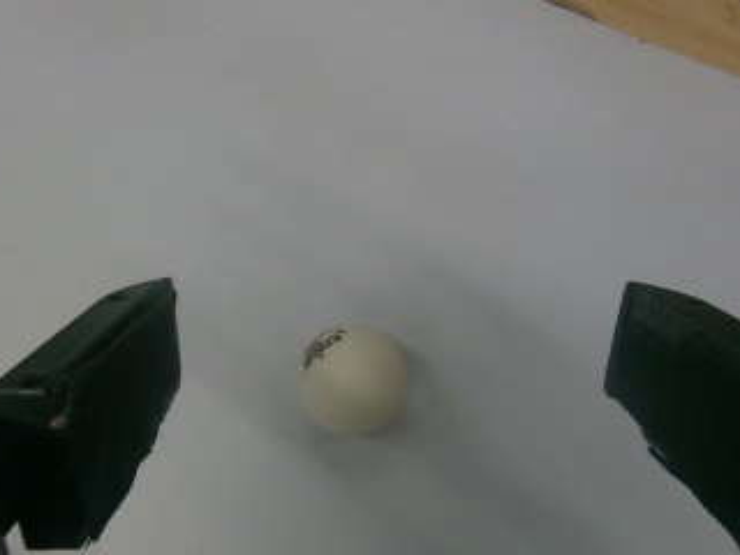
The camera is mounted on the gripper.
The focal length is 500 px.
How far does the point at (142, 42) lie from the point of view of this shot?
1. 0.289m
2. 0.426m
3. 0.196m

1

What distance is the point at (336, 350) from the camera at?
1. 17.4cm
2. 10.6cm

1

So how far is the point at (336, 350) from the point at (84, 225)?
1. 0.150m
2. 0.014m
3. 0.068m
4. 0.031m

1

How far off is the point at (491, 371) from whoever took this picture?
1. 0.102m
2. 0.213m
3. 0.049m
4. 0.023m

2

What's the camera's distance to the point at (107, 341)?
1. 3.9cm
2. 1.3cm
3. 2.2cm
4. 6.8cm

4

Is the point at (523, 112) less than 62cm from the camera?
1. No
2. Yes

2

